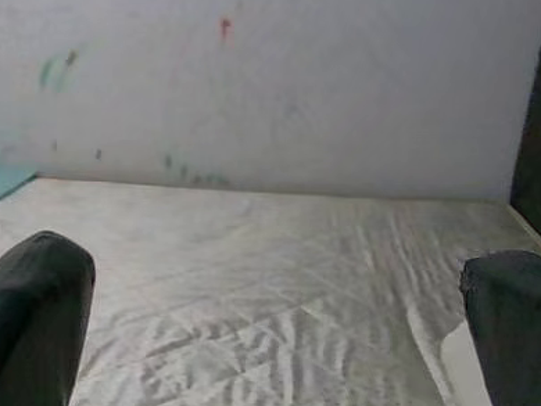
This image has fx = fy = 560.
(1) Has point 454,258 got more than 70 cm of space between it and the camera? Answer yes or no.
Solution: Yes.
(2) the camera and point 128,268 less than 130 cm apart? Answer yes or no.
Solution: Yes.
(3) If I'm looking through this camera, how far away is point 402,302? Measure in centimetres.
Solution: 92.7 cm.
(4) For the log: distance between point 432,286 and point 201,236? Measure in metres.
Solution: 0.454 m.
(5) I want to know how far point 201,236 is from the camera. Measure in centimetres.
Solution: 114.7 cm.
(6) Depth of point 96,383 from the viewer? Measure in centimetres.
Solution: 69.7 cm.
